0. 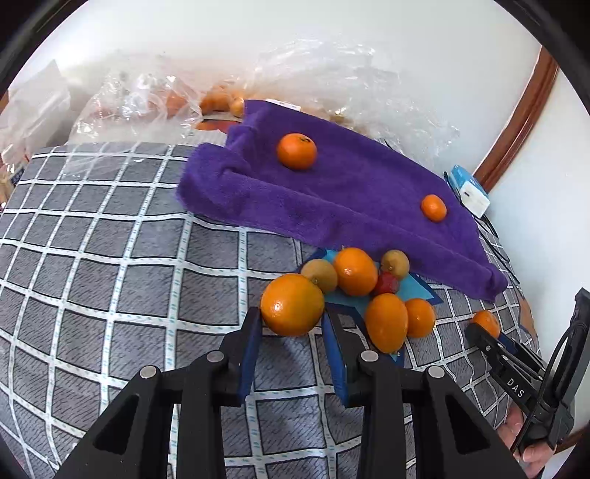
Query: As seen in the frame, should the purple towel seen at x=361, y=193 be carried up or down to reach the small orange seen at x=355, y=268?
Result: down
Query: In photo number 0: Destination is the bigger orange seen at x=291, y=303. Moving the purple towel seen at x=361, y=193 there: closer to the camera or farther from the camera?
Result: closer
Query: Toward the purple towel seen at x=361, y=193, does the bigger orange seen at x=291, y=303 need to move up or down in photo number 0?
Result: up
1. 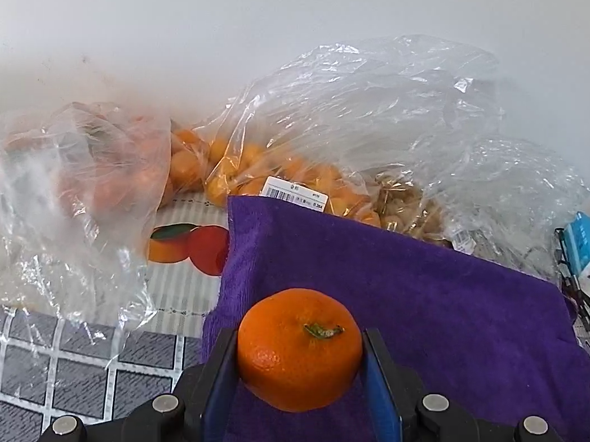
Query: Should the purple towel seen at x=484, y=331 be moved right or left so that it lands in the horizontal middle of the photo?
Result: left
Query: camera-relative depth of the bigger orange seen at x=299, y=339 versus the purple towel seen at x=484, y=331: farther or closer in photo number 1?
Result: closer
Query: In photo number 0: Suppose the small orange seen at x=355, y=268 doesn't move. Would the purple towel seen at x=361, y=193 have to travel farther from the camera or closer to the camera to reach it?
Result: closer
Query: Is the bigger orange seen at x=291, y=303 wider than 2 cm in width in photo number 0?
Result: yes
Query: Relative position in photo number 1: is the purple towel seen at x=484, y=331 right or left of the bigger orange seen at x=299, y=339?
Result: right
